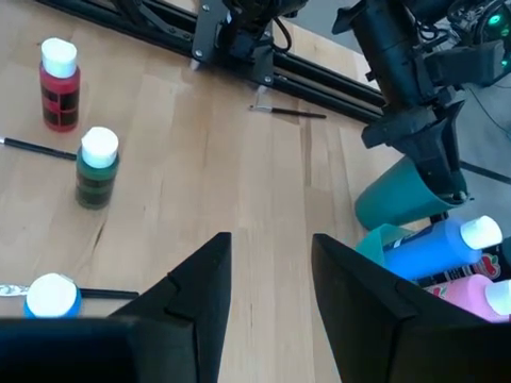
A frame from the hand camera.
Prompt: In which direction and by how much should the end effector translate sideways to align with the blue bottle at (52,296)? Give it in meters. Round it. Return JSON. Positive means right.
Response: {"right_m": -0.13}

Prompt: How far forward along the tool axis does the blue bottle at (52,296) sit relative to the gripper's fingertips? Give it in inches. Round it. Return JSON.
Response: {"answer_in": 3}

